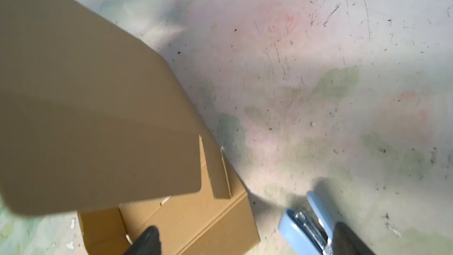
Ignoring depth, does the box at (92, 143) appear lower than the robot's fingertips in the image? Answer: no
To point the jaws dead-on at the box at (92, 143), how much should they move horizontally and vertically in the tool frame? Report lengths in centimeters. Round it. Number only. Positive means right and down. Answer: (-8, -2)
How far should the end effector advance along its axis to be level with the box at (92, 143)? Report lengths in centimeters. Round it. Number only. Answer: 4
